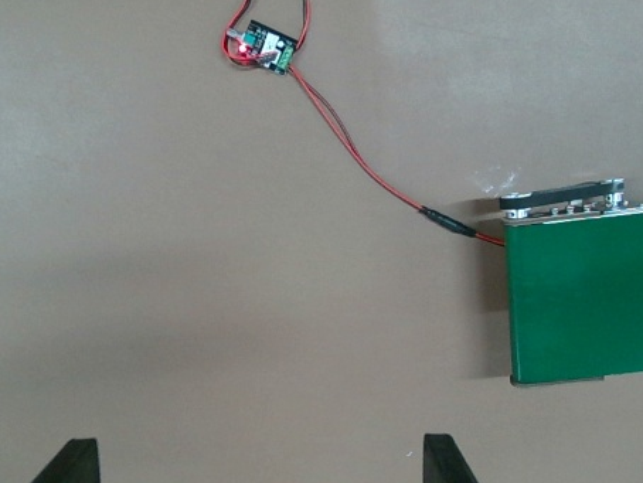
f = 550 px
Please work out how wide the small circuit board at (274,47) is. It's about 1.3 in across.
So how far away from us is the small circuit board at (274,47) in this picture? That's 20.3 in.
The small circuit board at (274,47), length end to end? It comes to about 1.9 in.
